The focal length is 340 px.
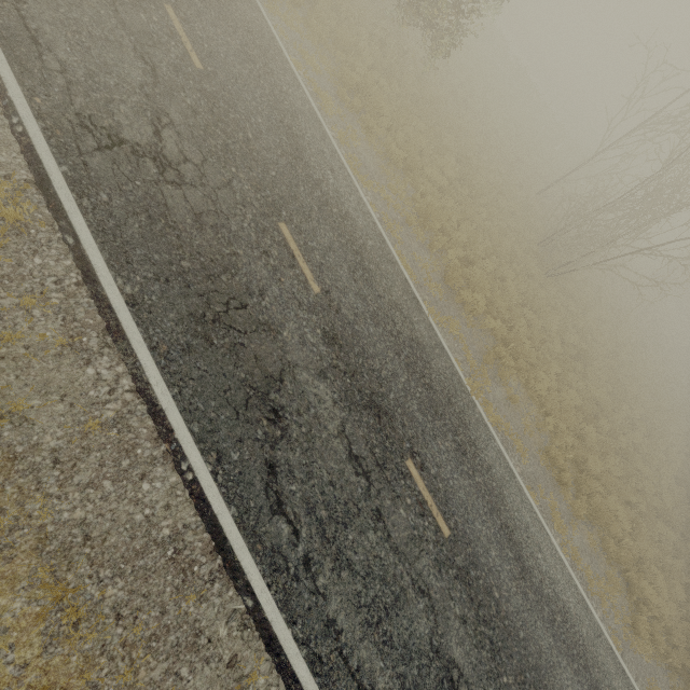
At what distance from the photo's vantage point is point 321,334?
23.6ft

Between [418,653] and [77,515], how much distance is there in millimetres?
5826

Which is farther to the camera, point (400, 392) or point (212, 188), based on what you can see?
point (400, 392)

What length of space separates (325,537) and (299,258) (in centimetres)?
547

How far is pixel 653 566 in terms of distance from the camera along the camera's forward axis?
12578 mm

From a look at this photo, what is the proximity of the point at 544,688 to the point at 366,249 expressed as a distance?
10.7 metres

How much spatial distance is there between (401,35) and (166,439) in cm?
2129

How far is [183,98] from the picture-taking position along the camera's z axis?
7273 mm

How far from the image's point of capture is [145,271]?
5.56 metres

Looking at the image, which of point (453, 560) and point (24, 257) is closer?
point (24, 257)

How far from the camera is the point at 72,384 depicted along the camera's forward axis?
4633 mm

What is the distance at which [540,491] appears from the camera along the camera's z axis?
10.4 meters

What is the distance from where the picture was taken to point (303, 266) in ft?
24.8

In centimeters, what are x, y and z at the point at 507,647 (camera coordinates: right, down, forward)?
(334, 623, 711)

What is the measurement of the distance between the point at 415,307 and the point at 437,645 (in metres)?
7.36

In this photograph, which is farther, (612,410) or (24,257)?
(612,410)

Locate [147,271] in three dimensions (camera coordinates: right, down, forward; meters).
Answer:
(-3.20, -1.19, 5.58)

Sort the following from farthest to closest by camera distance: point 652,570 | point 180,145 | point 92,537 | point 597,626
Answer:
1. point 652,570
2. point 597,626
3. point 180,145
4. point 92,537

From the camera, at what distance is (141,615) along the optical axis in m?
4.22

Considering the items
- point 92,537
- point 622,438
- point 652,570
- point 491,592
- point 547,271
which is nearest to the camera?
point 92,537

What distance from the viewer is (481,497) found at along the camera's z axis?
836cm

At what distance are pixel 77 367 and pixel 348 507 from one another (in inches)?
187

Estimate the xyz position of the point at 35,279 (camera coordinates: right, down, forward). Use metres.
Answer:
(-4.31, -0.91, 4.80)
